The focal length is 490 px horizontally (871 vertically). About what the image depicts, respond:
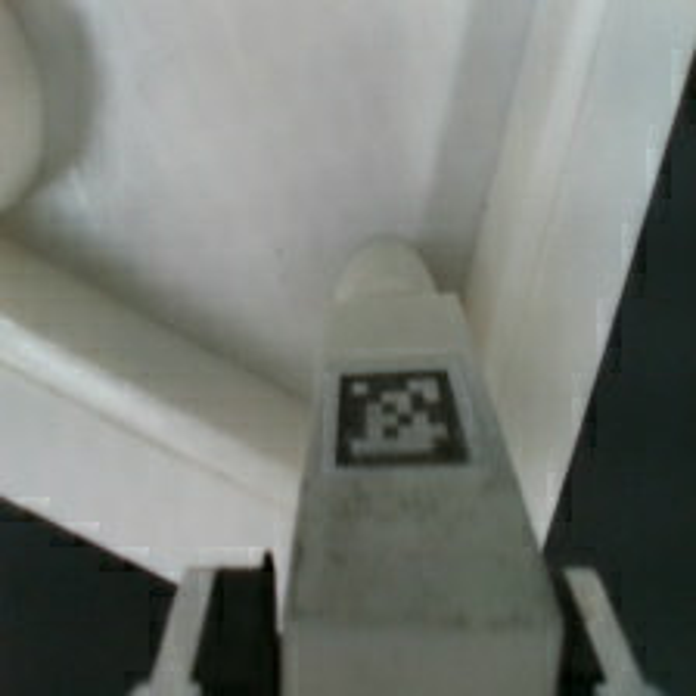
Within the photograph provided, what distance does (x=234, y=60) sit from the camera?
0.425 ft

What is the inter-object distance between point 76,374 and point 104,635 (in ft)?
0.228

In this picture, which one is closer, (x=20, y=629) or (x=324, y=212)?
(x=324, y=212)

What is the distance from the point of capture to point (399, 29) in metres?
0.129

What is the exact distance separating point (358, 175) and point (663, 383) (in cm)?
10.0

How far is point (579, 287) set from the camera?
0.115 metres

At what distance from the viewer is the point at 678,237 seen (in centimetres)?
14.2

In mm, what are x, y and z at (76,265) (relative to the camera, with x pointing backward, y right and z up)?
(-138, -78, 12)

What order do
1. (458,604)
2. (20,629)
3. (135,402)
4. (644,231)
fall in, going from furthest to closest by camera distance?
1. (20,629)
2. (644,231)
3. (135,402)
4. (458,604)

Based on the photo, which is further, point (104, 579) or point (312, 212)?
point (104, 579)

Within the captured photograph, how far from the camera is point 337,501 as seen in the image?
71 millimetres

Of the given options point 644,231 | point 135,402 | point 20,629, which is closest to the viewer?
point 135,402

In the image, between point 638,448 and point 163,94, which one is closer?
point 163,94

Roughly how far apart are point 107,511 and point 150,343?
0.087 ft

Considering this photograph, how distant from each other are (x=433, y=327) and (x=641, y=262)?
0.080 meters

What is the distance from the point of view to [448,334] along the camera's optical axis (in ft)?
0.328

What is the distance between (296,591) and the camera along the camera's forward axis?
0.061 m

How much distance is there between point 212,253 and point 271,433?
0.112 feet

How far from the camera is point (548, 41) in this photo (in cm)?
11.4

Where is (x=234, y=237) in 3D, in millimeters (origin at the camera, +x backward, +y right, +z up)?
(-138, -33, 17)

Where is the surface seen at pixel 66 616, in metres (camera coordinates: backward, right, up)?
(-0.161, -0.094, -0.051)

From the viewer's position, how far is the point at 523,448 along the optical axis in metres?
0.123
